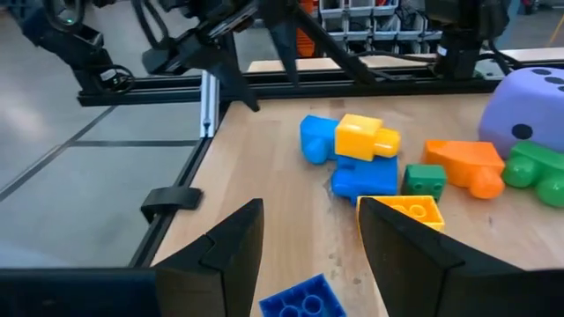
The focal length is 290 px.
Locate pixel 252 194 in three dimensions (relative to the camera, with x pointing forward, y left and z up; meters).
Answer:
(0.298, 0.033, -0.035)

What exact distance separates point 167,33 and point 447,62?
1.280 feet

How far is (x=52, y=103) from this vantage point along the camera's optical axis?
2580mm

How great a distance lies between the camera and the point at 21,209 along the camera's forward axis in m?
1.515

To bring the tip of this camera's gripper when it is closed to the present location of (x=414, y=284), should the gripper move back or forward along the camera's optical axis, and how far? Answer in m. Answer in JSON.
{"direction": "back", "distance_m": 0.041}

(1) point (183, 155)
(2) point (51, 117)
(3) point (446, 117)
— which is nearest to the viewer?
(3) point (446, 117)

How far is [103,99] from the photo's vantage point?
49.2cm

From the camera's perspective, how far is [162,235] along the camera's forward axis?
26.5 cm

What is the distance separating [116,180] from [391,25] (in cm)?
194.1

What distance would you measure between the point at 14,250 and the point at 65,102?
1761 mm

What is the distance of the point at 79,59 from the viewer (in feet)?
1.481

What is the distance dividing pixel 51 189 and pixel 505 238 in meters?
2.063

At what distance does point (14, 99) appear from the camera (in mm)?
2736

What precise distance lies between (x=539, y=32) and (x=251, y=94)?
3.795m

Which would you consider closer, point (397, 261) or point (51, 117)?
point (397, 261)

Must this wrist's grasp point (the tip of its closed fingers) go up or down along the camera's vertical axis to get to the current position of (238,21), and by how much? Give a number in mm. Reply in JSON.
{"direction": "up", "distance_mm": 139}

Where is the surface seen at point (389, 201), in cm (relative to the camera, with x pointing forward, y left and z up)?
(24.4, -9.1, -3.5)

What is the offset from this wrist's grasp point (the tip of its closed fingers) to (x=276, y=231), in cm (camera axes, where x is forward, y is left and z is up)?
(14.8, 1.7, -4.6)

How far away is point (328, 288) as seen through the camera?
18.9cm

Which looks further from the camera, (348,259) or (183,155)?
(183,155)

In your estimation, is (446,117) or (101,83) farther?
(101,83)

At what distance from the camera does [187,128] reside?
80.79 inches

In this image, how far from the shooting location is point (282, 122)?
1.333 feet

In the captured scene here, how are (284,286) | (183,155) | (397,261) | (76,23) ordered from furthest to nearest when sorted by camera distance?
1. (183,155)
2. (76,23)
3. (284,286)
4. (397,261)

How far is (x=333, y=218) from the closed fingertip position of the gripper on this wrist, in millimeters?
163

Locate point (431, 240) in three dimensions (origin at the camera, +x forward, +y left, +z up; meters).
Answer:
(0.068, -0.036, -0.020)

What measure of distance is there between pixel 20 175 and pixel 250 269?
7.634 ft
